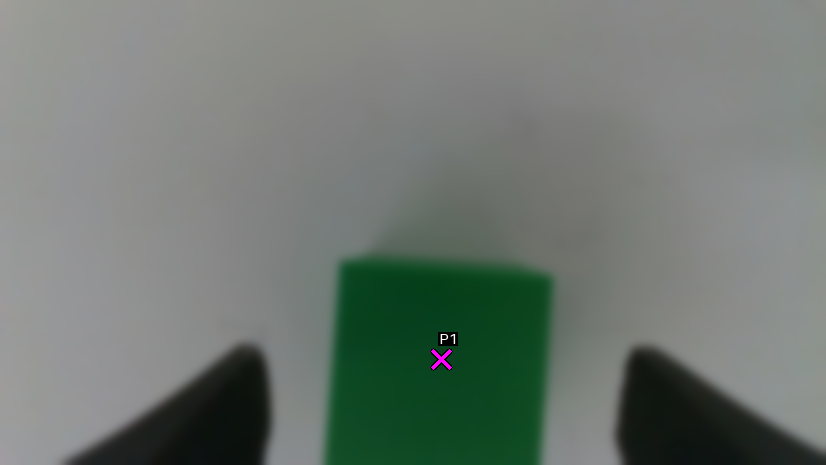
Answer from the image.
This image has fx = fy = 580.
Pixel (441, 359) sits 0.13 m from the camera.
